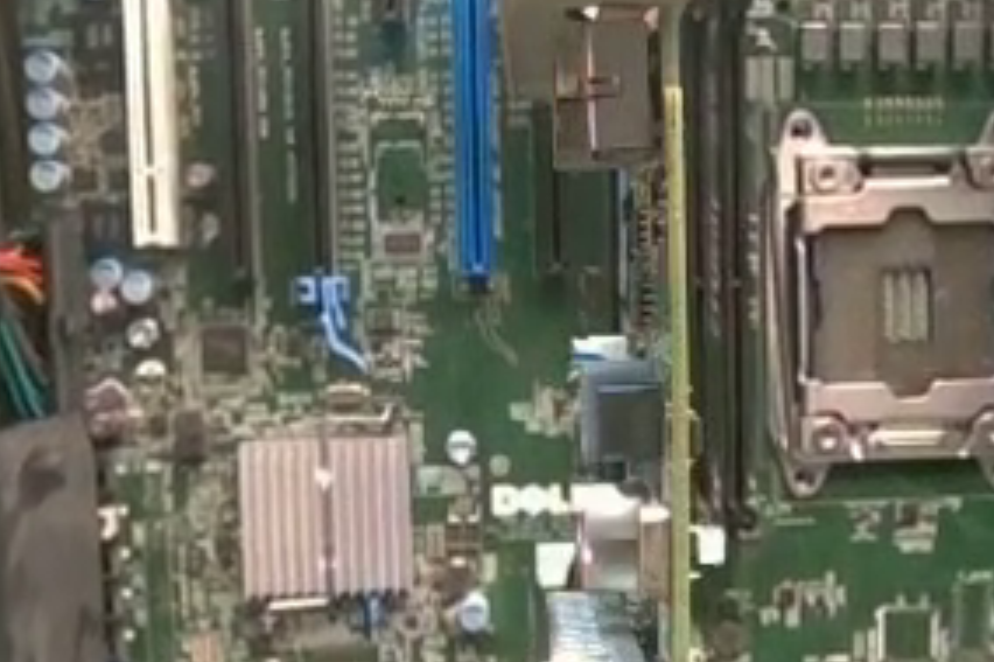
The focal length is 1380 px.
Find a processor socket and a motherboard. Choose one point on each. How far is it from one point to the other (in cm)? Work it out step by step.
Processor socket: pixel (908, 253), depth ≈ 36.9 cm
Motherboard: pixel (362, 327), depth ≈ 36.3 cm
Difference across the image ≈ 14.6 cm
Depth difference = 36.9 - 36.3 = 0.6 cm
Straight-line distance = √(difference across the image² + depth difference²) = √(14.6² + 0.6²) = 14.6 cm
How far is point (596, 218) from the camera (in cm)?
36.3
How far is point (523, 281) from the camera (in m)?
0.364
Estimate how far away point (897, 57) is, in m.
0.362
